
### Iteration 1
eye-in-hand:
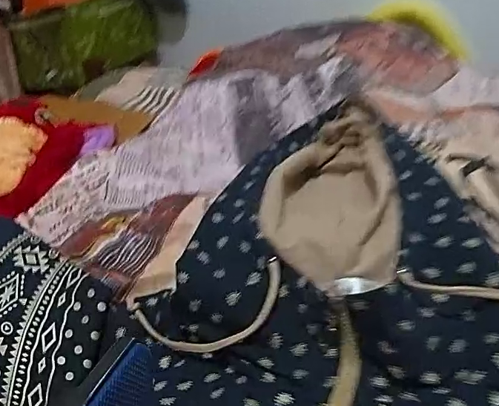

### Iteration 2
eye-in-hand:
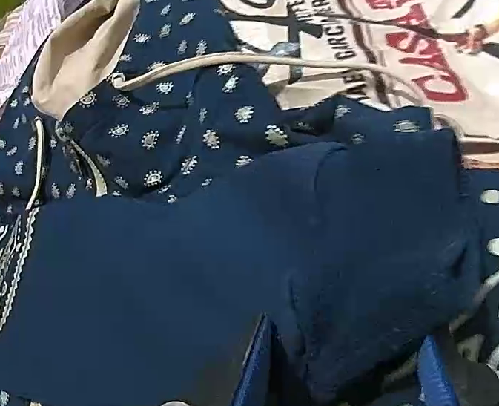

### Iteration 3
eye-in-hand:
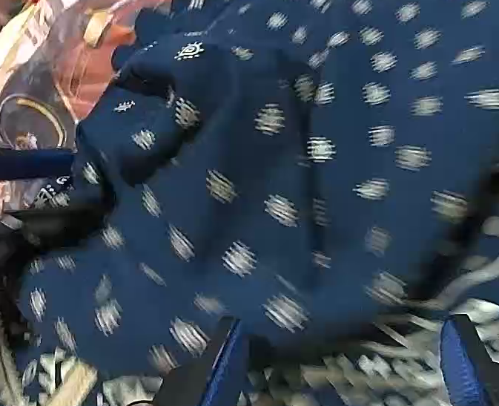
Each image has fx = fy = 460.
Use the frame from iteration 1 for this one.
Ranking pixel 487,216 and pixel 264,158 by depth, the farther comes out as pixel 264,158.

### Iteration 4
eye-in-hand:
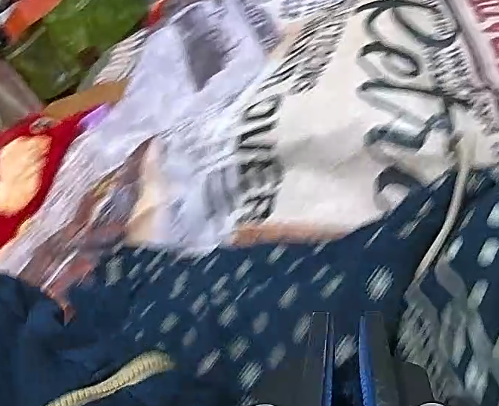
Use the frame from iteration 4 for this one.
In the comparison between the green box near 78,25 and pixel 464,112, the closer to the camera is pixel 464,112.
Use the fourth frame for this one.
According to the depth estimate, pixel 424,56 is 349 millimeters from the camera.
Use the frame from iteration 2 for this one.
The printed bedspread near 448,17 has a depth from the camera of 279 millimeters.
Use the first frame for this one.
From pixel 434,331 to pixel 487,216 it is 140 millimeters.
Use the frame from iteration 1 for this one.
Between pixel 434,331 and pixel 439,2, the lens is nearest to pixel 434,331.
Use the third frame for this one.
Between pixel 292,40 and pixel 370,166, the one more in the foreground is pixel 370,166.
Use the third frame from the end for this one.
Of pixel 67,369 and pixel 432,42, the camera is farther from pixel 432,42.
